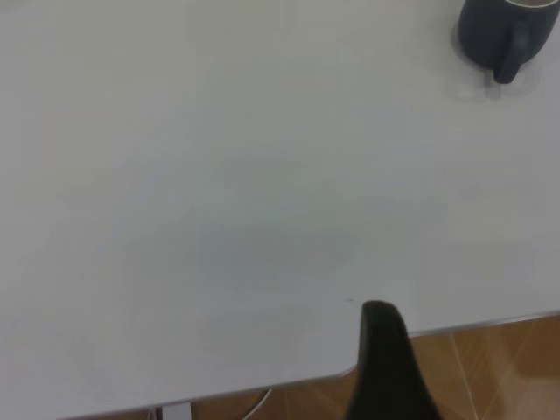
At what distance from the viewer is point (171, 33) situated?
0.597 m

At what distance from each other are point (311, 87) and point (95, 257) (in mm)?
274

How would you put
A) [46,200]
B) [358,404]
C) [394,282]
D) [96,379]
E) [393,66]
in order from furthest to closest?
[393,66] → [46,200] → [394,282] → [96,379] → [358,404]

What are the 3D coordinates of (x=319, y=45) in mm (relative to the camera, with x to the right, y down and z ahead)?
(37, -187, 588)

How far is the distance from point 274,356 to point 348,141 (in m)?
0.224

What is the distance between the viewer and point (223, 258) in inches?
18.84

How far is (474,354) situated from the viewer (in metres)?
1.239

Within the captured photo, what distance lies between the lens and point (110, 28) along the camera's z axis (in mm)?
600

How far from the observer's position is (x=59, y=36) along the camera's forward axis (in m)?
0.595

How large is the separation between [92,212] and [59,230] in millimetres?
32

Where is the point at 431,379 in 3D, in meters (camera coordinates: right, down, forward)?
(0.328, 0.367, 1.215)

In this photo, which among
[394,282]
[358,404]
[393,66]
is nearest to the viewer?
[358,404]

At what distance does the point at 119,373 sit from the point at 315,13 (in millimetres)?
430

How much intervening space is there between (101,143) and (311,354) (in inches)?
11.44

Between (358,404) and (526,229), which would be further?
(526,229)

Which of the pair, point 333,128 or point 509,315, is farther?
point 333,128

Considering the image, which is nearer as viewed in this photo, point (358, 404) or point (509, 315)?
point (358, 404)

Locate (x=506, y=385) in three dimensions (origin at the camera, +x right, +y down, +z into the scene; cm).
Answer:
(49.2, 37.9, 121.0)

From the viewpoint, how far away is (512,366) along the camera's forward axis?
1228 mm

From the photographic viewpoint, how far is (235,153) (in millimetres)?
528

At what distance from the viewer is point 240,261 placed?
47.7 cm

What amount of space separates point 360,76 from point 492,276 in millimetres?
246

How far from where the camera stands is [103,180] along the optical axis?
1.690 feet
